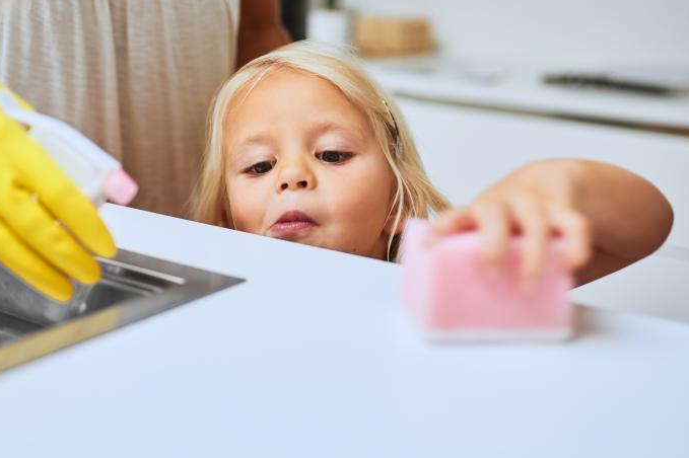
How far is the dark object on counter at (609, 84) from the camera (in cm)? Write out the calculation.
Endpoints: (543, 76), (676, 89)
True span: about 34.2 cm
Apparent span = sqrt((676 - 543)^2 + (89 - 76)^2) = 134 px
Focal length: about 870 px
Distance = focal length * true span / apparent span = 870 * 34.2 / 134 = 222.0 cm
